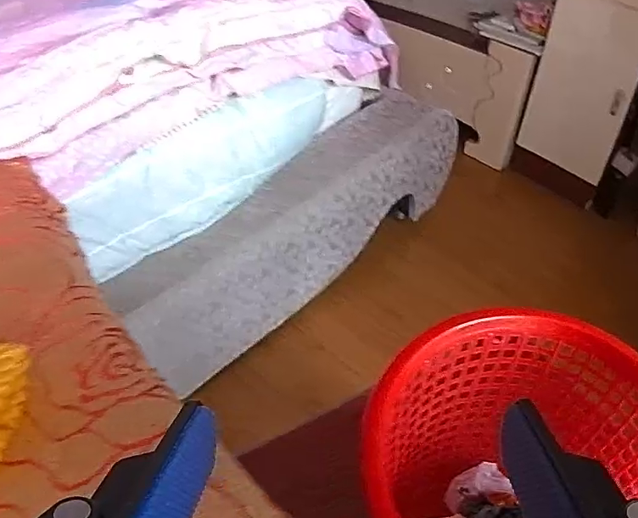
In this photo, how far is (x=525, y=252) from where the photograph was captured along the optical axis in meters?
1.223

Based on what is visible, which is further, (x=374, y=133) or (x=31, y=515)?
(x=374, y=133)

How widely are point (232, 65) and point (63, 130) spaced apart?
28.8cm

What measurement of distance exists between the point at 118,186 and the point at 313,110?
1.286ft

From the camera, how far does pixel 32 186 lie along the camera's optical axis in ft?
1.076

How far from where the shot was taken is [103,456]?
17.5 centimetres

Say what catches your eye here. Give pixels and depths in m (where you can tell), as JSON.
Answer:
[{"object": "red mesh bin", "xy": [534, 387]}, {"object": "pink quilt", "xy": [136, 56], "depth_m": 0.646}]

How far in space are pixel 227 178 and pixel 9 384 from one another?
2.164 feet

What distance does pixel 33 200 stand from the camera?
1.018ft

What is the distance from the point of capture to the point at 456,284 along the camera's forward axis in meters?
1.119

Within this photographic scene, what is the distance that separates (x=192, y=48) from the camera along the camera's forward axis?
70.0cm

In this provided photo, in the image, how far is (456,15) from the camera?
1.475m

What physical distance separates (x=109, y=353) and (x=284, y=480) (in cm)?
22.4

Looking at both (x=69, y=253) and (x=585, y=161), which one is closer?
(x=69, y=253)

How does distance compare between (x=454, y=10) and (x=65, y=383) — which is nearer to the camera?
(x=65, y=383)

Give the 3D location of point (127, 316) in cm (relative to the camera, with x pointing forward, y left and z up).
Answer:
(68.6, 26.4, -7.7)

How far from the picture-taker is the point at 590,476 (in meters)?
0.078

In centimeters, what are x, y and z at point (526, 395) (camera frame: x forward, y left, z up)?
(34.0, -14.6, -9.6)
